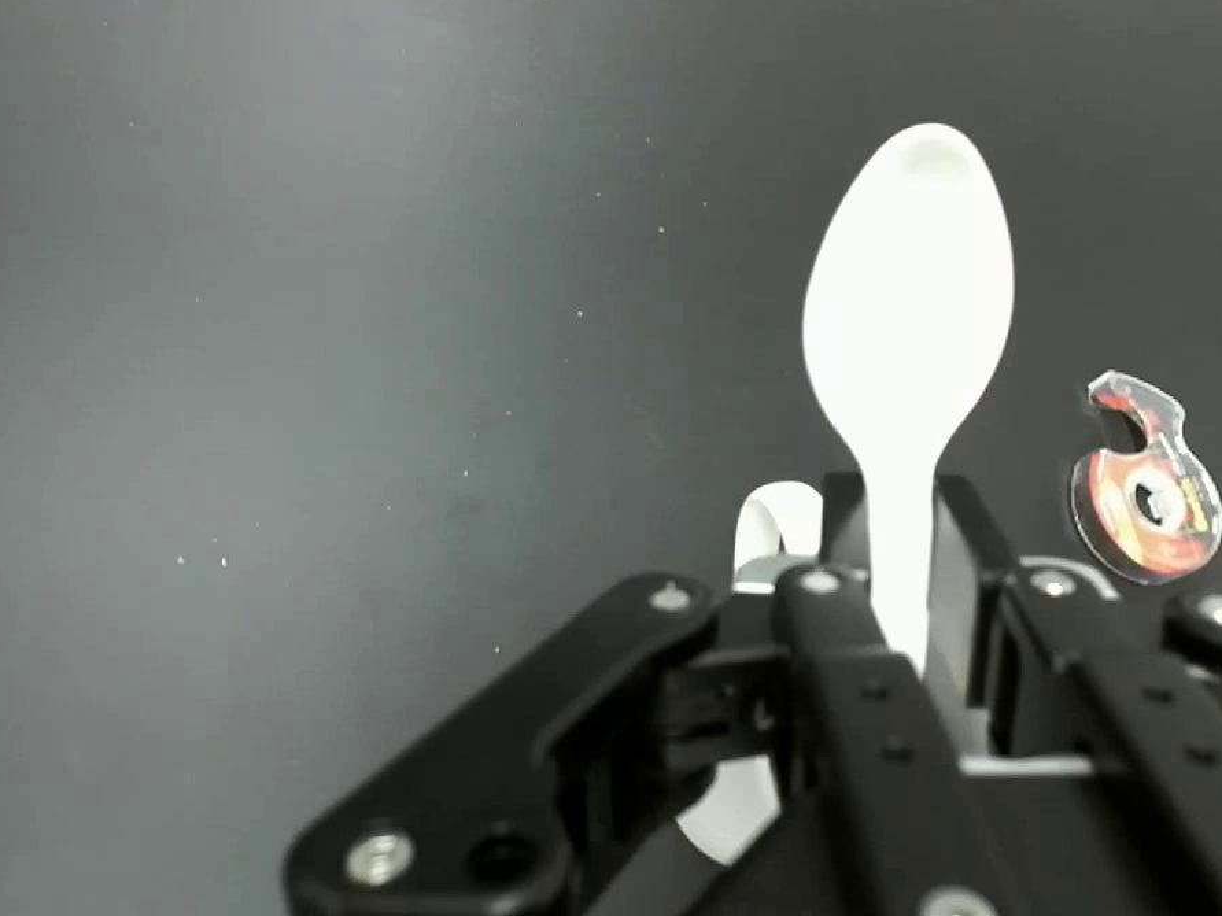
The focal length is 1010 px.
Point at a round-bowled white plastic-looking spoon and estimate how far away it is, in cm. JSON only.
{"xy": [908, 303], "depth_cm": 17.4}
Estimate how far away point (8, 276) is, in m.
0.347
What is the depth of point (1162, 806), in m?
0.082
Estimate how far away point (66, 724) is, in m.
0.307
